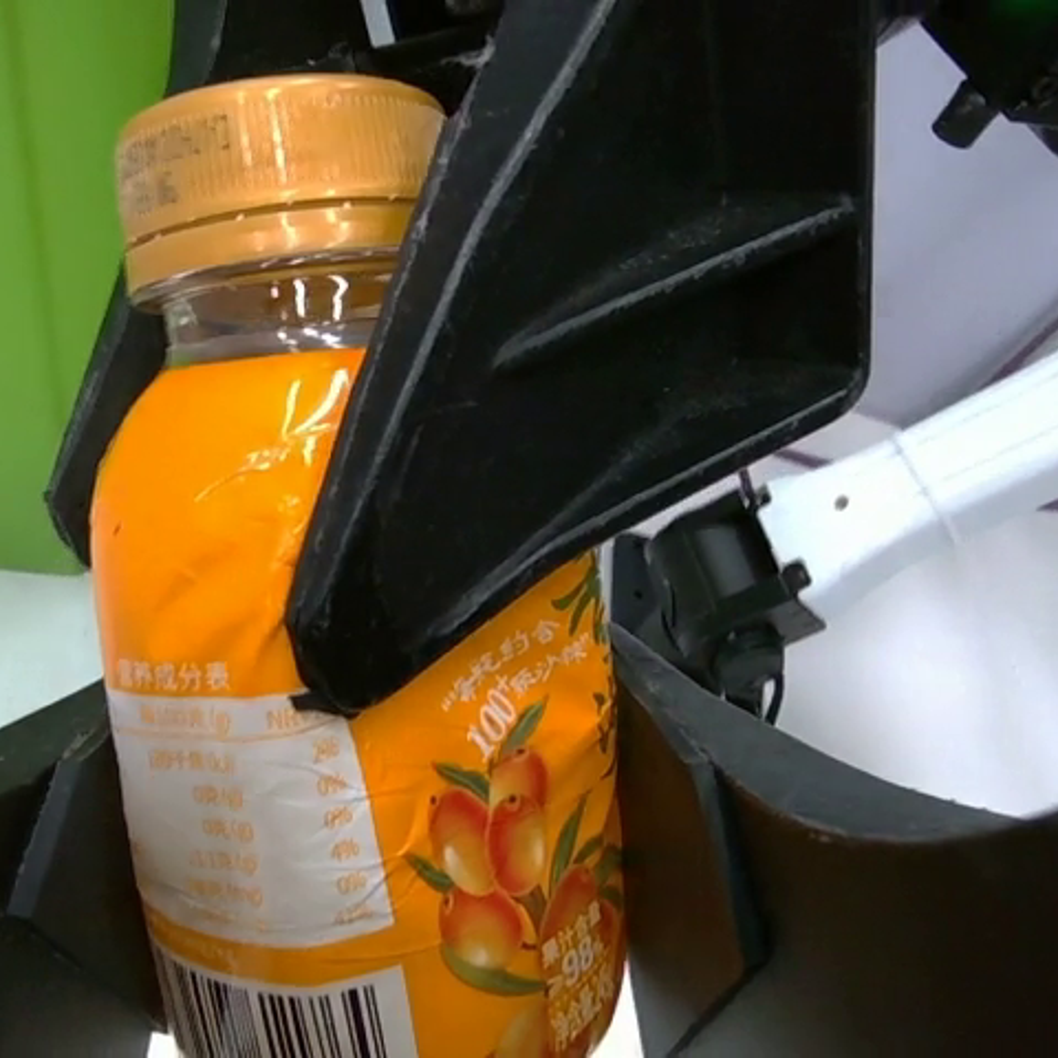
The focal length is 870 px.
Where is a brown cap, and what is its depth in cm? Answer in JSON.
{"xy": [300, 164], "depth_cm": 8.9}
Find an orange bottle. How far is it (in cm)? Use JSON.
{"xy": [389, 882], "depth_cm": 8.8}
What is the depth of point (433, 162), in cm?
8.3
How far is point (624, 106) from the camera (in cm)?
8.9
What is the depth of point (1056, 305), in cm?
69.7
